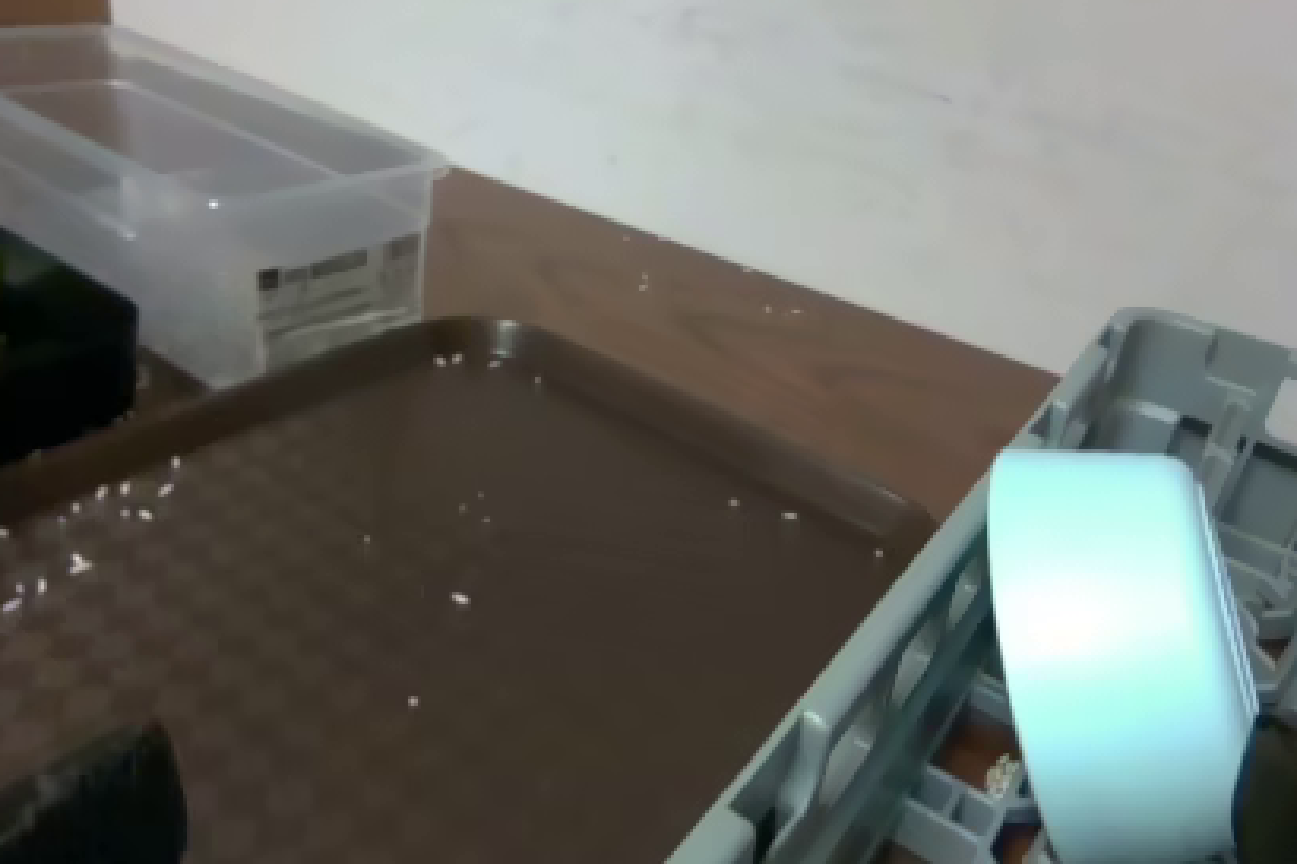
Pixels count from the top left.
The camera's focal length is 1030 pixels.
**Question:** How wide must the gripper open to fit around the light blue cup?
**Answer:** approx. 0.053 meters

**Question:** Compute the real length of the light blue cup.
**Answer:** approx. 0.099 meters

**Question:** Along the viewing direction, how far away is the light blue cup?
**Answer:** approx. 0.228 meters

